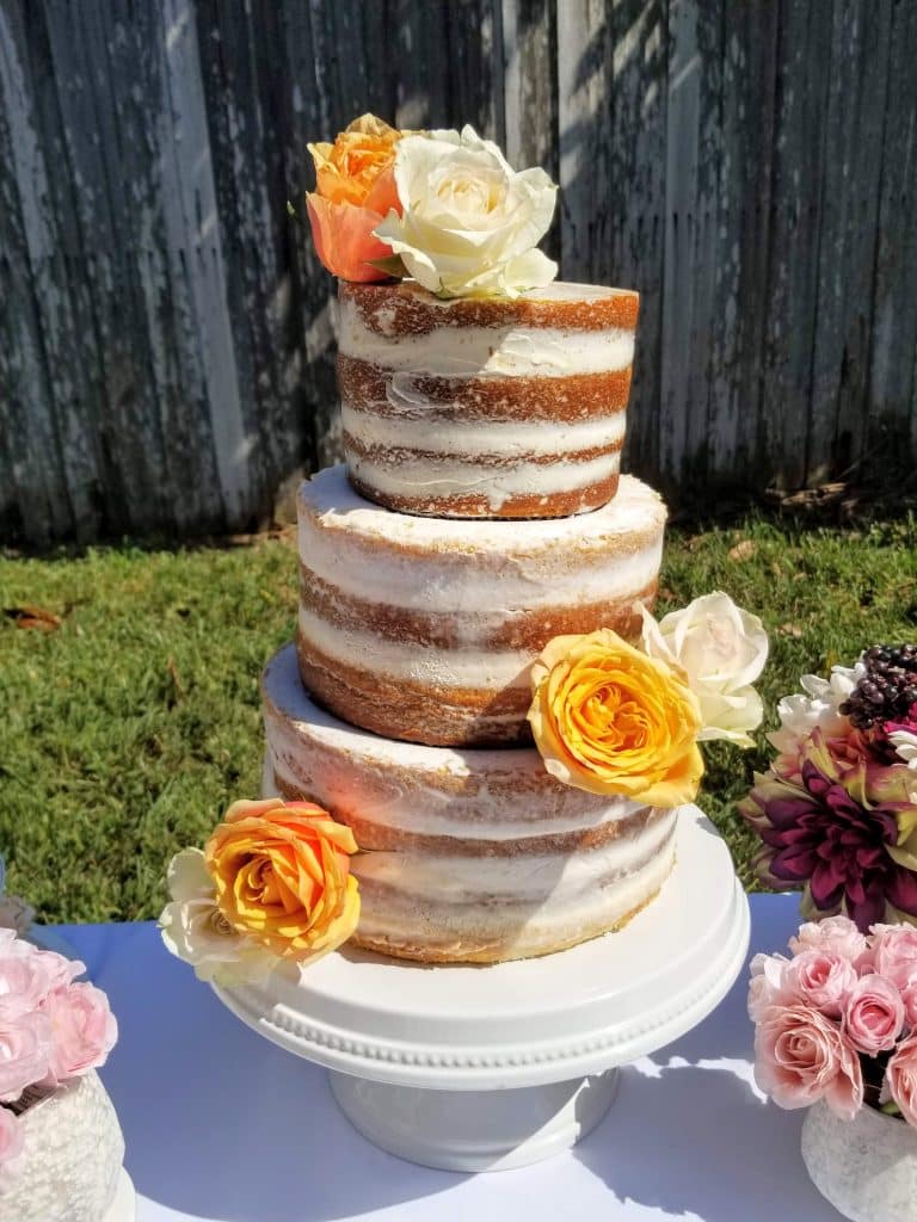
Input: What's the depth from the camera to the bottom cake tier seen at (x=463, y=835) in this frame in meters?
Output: 0.913 m
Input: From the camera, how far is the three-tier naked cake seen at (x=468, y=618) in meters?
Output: 0.907 m
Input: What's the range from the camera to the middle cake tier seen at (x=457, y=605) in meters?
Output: 0.904 m
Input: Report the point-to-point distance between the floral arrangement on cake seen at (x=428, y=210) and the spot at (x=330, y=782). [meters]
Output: 0.321 m
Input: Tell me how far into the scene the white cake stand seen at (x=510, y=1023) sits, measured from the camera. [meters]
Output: 0.885 m
